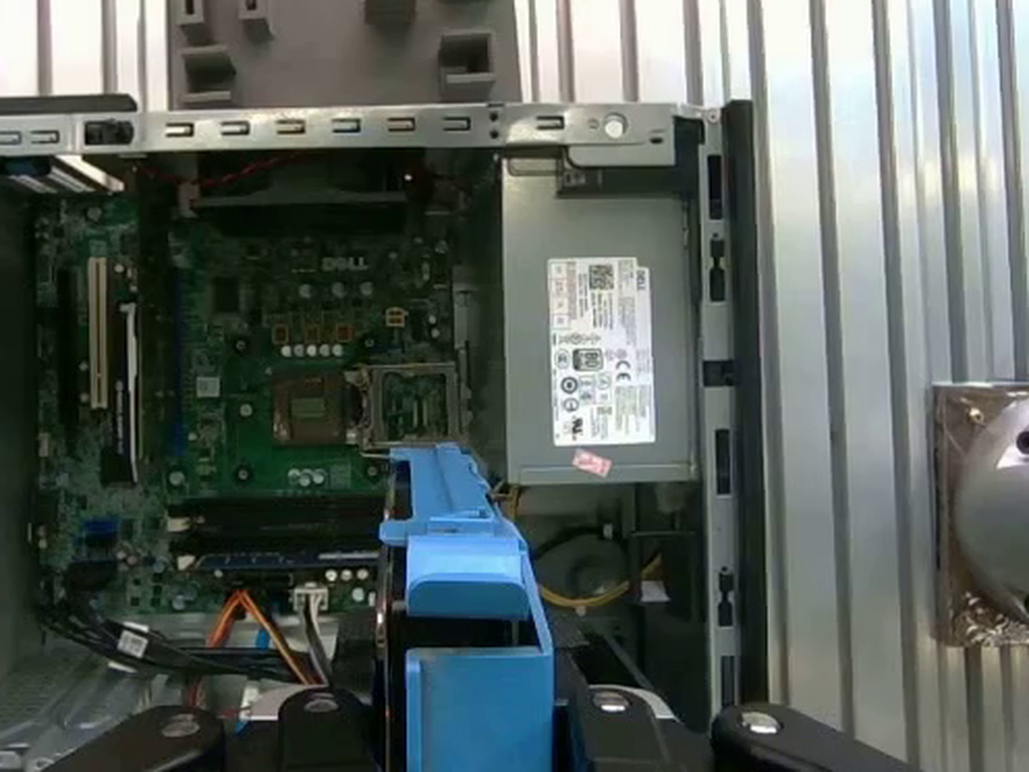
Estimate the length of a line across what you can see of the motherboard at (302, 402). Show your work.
True size ~ 24.2 cm
Endpoints: (40, 402), (461, 402)
Size in the image = 461 - 40 = 421 px
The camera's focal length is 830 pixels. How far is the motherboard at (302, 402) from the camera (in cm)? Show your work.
Distance = focal length * true size / size in the image = 830 * 24.2 / 421 = 47.7 cm
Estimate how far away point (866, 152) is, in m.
0.511
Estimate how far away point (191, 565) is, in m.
0.453
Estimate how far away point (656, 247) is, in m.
0.343
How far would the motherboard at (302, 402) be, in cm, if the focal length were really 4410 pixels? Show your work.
Distance = focal length * true size / size in the image = 4410 * 24.2 / 421 = 253.5 cm
